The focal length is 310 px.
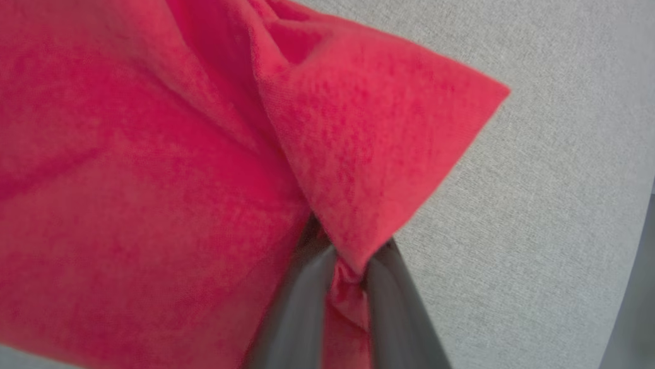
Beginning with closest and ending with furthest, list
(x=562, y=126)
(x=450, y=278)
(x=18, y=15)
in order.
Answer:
1. (x=18, y=15)
2. (x=450, y=278)
3. (x=562, y=126)

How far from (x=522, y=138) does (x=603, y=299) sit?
16.7 centimetres

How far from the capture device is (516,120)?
19.7 centimetres

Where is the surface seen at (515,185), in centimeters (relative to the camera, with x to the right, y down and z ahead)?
(12.3, 0.1, 19.9)

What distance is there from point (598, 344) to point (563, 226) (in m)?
0.12

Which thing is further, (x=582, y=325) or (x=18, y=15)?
(x=582, y=325)

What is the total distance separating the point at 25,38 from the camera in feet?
0.32

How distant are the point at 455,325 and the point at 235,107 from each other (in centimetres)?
18.1

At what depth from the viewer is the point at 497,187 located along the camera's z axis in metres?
0.19

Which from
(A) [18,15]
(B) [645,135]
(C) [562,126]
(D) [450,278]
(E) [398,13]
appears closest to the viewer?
(A) [18,15]

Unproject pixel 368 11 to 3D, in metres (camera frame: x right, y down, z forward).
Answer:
(0.022, -0.092, 0.159)

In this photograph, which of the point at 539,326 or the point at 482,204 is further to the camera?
the point at 539,326

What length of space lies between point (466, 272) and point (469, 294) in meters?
0.01

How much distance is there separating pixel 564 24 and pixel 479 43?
0.297 feet

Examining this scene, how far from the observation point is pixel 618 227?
0.25 meters

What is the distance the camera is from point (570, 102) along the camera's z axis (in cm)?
21.7

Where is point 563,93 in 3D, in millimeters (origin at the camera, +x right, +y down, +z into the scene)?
(171, -66, 213)

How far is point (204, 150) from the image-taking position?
0.388ft

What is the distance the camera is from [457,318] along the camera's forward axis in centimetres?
19.4

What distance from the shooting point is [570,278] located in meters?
0.23

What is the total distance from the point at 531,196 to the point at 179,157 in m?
0.21

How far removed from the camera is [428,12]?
172mm

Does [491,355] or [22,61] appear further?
[491,355]
